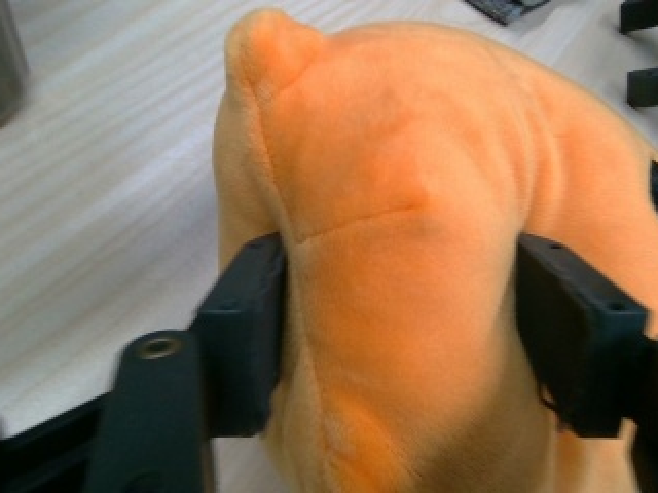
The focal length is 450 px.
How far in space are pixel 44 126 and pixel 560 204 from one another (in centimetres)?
17.4

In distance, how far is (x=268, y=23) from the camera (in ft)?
0.319

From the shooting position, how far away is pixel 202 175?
175 millimetres

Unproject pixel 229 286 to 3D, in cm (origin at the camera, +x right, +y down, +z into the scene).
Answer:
(-1.7, 0.7, 7.8)

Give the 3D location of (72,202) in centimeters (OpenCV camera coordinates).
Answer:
(-8.6, -1.5, 15.8)

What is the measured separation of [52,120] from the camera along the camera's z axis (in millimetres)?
170

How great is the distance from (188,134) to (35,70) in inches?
2.37

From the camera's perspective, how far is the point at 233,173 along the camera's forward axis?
0.102 metres

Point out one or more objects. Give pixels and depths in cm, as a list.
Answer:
- plush toy (412, 185): 8.4 cm

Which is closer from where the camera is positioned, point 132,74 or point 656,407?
point 656,407

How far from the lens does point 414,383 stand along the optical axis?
77 mm

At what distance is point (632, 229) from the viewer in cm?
10.2

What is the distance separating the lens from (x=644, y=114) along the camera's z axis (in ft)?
0.905

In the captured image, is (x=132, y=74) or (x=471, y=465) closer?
(x=471, y=465)

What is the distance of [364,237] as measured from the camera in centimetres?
8.4

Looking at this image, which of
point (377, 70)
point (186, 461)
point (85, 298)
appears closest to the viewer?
point (186, 461)

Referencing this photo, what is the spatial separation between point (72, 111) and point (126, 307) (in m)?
0.081

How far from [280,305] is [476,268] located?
0.038 metres
